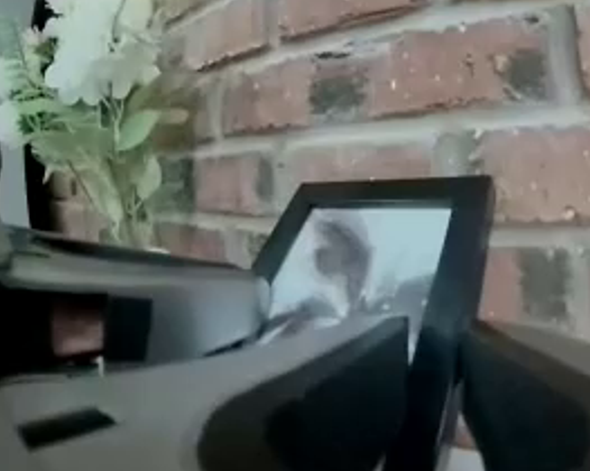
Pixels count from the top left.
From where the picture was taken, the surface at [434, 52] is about 141 millimeters away.
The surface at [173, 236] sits 341 millimeters from the camera.
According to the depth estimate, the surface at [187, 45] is 280 millimeters from the camera.
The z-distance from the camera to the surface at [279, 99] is 217 millimeters.
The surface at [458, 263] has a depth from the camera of 119 millimeters.
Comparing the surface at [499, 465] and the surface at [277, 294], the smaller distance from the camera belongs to the surface at [499, 465].
